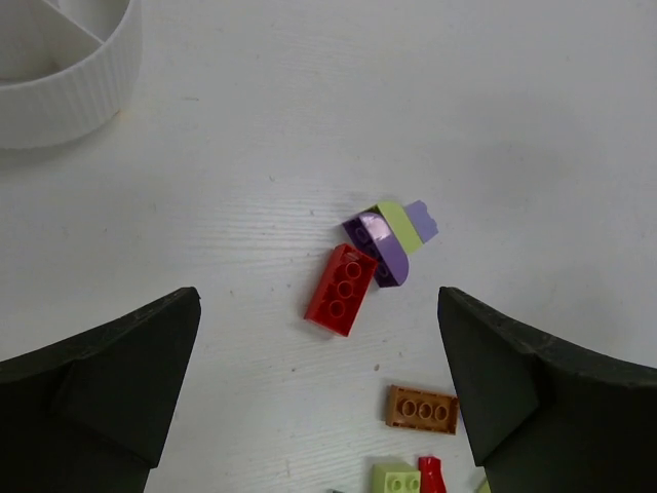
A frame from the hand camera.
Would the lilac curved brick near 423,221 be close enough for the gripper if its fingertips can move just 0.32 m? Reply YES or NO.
YES.
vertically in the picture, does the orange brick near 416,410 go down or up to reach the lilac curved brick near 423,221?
up
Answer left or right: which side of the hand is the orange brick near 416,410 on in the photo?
right
